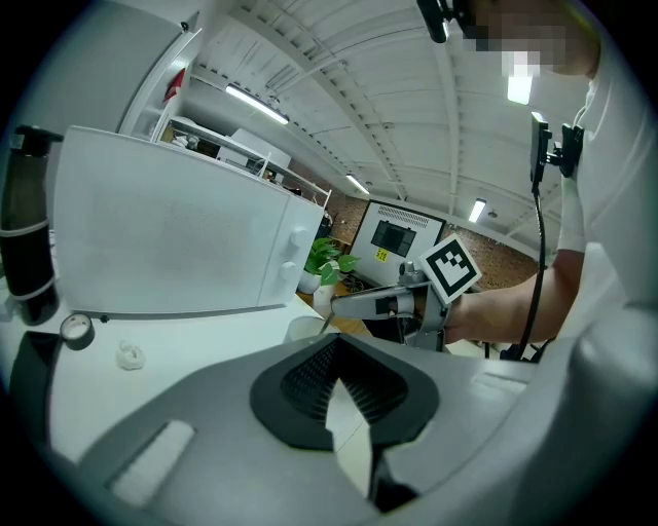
Find the distance between point (x=378, y=223) and the camera.
A) 0.8 m
B) 1.8 m
C) 0.5 m
D) 1.2 m
Answer: A
More than 5 m between the camera and point (x=422, y=180)?
A) No
B) Yes
Answer: A
How far does the camera sit from point (x=432, y=176)?
A) 1.3 m
B) 1.9 m
C) 3.8 m
D) 2.7 m
Answer: D
Checking: how far is point (x=309, y=120) from point (x=241, y=332)?
A) 6.1 m
B) 16.6 m
C) 10.0 m
D) 3.7 m
Answer: D
Point (x=241, y=332) and point (x=455, y=181): which one is nearer to the camera?
A) point (x=241, y=332)
B) point (x=455, y=181)
Answer: A
Identify the one closer to the camera: point (x=309, y=120) or point (x=399, y=227).
A) point (x=399, y=227)
B) point (x=309, y=120)
Answer: A
